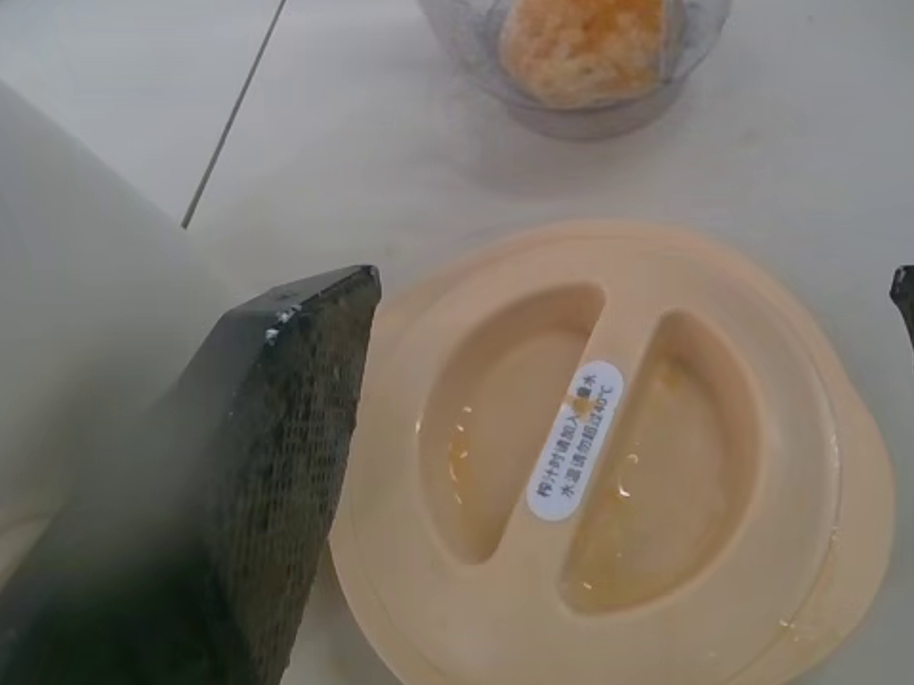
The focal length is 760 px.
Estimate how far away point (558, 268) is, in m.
0.202
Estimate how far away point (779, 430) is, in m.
0.168
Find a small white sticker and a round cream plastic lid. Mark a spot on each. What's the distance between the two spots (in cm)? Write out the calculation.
Small white sticker: pixel (558, 485), depth ≈ 16.2 cm
Round cream plastic lid: pixel (617, 477), depth ≈ 17.2 cm
Gap in the image plane ≈ 1.4 cm
Depth gap = 17.2 - 16.2 = 1.0 cm
Total distance = sqrt(gap in the image plane^2 + depth gap^2) = sqrt(1.4^2 + 1.0^2) = 1.7 cm
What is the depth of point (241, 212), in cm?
25.8
